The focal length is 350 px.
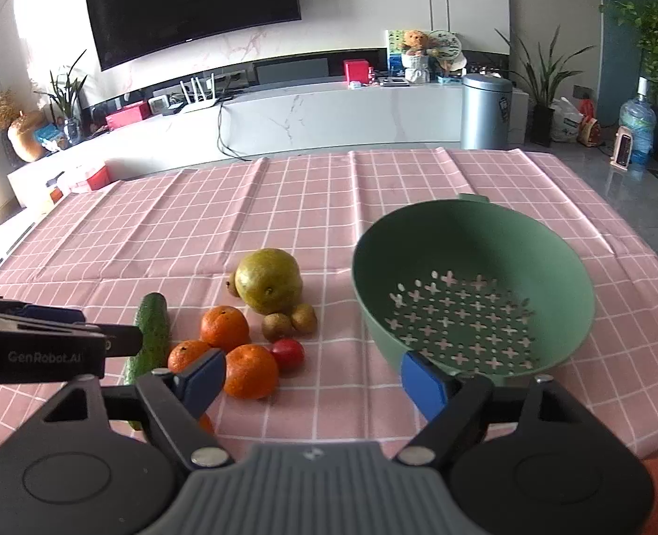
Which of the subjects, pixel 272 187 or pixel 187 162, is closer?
pixel 272 187

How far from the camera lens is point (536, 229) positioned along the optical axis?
0.285 metres

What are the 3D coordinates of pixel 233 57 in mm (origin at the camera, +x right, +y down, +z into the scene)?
(-517, -1168, 1653)

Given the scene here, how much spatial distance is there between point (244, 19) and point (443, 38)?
3.463 feet

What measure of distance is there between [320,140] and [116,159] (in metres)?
1.208

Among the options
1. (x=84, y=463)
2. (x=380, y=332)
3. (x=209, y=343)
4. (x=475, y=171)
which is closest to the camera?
(x=84, y=463)

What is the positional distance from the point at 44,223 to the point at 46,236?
0.091 m

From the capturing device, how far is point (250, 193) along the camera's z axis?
53.9 cm

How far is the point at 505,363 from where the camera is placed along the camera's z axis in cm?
26.5

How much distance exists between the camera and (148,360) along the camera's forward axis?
0.862 feet

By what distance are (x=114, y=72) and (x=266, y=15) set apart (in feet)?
3.337

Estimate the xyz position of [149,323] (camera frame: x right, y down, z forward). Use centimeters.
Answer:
(-16.6, 5.2, 29.3)

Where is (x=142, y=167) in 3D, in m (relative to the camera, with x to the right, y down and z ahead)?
(-1.072, -0.582, 1.779)

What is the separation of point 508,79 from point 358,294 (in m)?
2.111

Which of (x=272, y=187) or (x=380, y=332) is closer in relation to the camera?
(x=380, y=332)

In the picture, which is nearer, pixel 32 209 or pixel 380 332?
pixel 380 332

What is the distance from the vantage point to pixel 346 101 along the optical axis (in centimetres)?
161.0

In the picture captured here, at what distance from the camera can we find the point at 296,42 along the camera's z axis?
1.613m

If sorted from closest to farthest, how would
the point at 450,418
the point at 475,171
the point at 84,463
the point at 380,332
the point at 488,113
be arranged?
the point at 84,463
the point at 450,418
the point at 380,332
the point at 475,171
the point at 488,113

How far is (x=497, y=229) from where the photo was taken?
31.4cm

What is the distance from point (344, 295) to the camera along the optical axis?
0.346 m

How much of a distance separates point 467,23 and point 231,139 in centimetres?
148.0

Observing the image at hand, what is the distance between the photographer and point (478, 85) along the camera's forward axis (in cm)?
134.0
